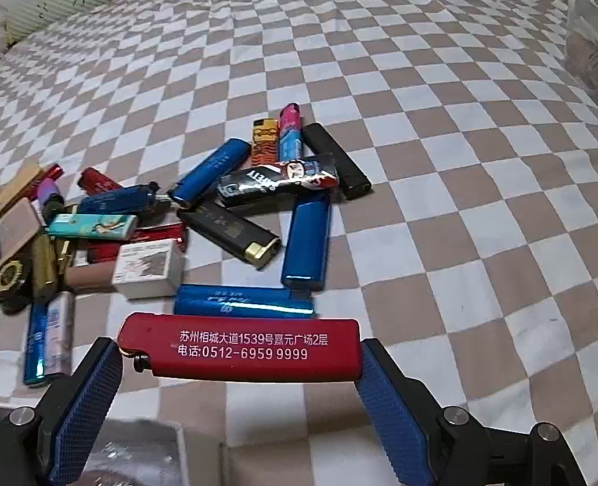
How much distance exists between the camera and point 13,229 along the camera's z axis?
0.823ft

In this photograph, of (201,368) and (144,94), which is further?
(144,94)

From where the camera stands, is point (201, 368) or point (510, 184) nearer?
point (201, 368)

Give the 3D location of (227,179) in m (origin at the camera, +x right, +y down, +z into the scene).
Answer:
(-0.048, -0.043, 0.238)

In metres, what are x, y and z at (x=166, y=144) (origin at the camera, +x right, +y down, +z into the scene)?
(-0.118, -0.091, 0.302)

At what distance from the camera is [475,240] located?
207 millimetres

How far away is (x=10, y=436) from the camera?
51mm

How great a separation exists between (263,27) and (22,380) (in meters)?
0.489

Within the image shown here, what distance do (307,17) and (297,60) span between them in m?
0.135

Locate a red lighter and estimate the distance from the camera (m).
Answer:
(242, 348), 0.106 m

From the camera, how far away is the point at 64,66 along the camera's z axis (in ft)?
1.621

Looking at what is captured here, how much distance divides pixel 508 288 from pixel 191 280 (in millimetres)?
194

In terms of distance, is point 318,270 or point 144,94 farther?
point 144,94

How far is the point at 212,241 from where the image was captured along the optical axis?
0.756 ft

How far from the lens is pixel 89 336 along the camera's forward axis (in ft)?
0.644

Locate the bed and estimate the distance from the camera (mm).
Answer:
(497, 255), 198 mm

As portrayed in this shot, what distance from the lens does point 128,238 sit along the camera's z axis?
22.9 centimetres

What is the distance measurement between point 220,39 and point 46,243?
0.354m

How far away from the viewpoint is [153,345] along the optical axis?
0.336 ft
